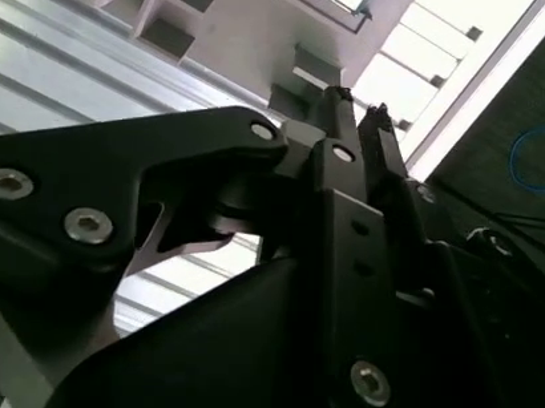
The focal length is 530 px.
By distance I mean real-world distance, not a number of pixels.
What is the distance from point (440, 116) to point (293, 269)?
1.028 ft

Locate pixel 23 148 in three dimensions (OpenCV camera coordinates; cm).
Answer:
(-3.8, -0.9, 8.2)

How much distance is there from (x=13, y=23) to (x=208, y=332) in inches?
14.26

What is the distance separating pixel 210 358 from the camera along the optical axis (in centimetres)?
6.8

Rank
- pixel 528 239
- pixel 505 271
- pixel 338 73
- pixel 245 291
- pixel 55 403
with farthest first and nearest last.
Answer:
pixel 528 239 > pixel 338 73 > pixel 505 271 > pixel 245 291 > pixel 55 403

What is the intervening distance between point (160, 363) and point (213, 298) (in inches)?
0.59

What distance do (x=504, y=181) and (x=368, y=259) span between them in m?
1.414

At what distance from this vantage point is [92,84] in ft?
1.251

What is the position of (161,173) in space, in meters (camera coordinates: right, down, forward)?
(-0.019, -0.006, 0.095)

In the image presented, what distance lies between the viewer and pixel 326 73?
0.327 metres

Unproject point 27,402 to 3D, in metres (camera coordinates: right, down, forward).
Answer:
(-0.031, 0.025, 0.071)

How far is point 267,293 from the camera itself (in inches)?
3.19

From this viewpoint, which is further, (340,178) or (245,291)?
(340,178)

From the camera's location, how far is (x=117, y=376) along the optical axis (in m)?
0.061

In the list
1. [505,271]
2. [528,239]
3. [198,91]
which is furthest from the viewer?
[528,239]

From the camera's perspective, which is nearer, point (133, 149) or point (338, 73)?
point (133, 149)

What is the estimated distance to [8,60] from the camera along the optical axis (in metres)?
0.377

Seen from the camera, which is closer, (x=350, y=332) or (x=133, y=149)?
(x=350, y=332)

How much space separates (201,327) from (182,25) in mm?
304

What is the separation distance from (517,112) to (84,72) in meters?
1.151

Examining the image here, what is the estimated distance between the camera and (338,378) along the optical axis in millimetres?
66

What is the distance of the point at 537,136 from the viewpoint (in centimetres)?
128.0

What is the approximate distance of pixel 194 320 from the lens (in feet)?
0.237
